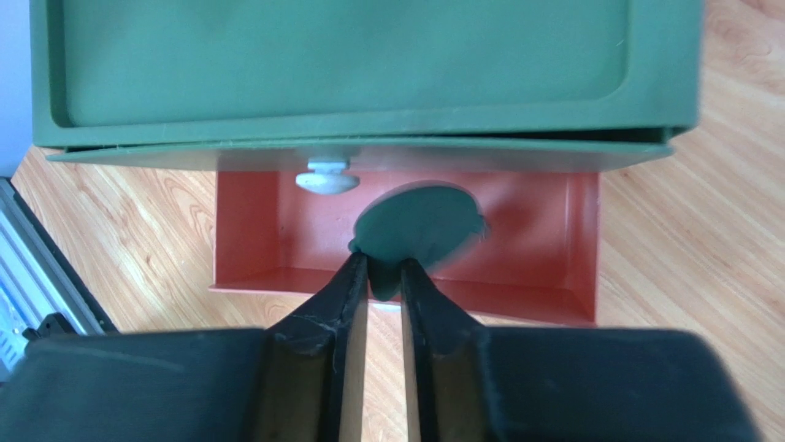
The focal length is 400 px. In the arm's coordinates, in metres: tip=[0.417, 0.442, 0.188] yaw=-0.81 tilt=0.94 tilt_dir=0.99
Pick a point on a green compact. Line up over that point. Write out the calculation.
Green compact: at (419, 225)
Where the gripper would land: (385, 265)
Error right in the picture: about 0.017 m
Error up in the picture: about 0.015 m
Picture right, in the arm's axes = (cos(yaw), sin(yaw)) = (cos(-0.81), sin(-0.81)) = (0.689, -0.724)
Picture up, in the arm's axes = (-sin(yaw), cos(yaw)) = (0.724, 0.689)
Move = error right * picture right + error up * picture up = 0.017 * (0.689, -0.724) + 0.015 * (0.724, 0.689) = (0.023, -0.002) m
Target = tip + move = (0.417, 0.442) + (0.023, -0.002) = (0.440, 0.440) m
Length of the move = sqrt(0.023^2 + (-0.002)^2) = 0.023 m
Lined up to begin with (within 0.02 m)? 0.023 >= 0.02, so no
